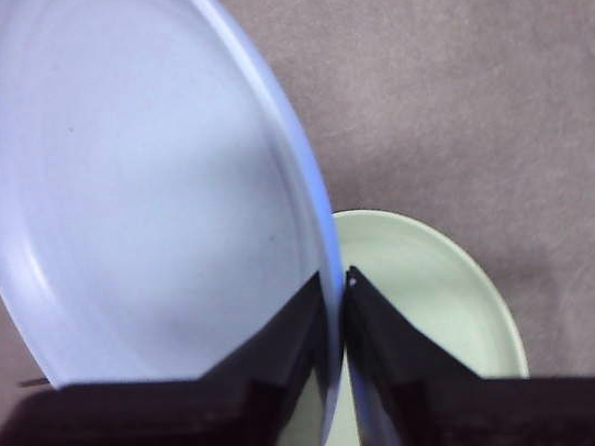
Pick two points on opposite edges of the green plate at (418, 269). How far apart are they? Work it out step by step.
Physical span ≈ 13.4 cm
Opposite edges: (347, 211), (526, 361)
Span in pixels = √((526 - 347)² + (361 - 211)²) = 234 px
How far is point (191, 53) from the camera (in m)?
0.135
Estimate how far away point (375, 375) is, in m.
0.084
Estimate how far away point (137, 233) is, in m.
0.171
